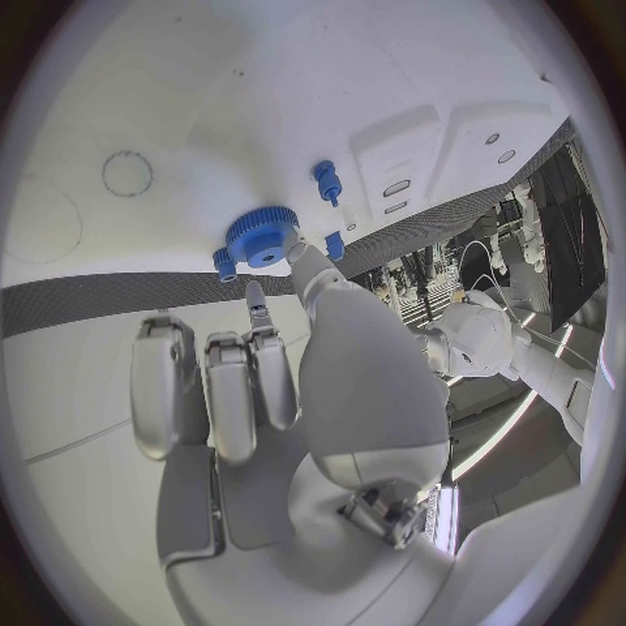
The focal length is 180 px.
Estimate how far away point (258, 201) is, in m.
0.108
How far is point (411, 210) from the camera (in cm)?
18.8
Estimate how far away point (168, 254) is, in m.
0.117
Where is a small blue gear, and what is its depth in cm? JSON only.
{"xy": [254, 240], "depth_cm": 12.8}
